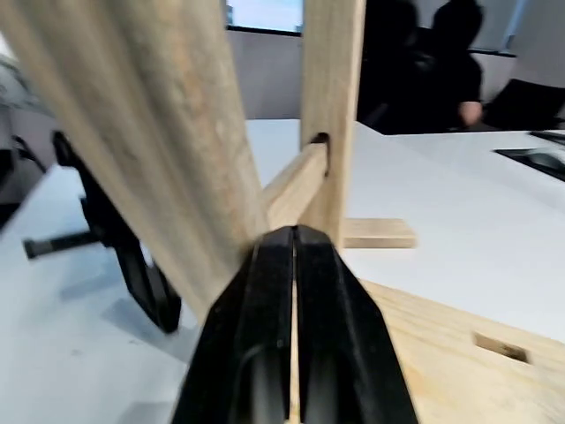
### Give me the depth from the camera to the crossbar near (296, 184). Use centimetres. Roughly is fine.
15

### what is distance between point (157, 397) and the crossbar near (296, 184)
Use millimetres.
166

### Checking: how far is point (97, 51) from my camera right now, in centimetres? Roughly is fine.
7

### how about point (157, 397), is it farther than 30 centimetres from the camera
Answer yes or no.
No

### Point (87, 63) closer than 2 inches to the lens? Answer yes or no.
No

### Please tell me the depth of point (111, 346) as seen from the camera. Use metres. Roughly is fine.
0.20

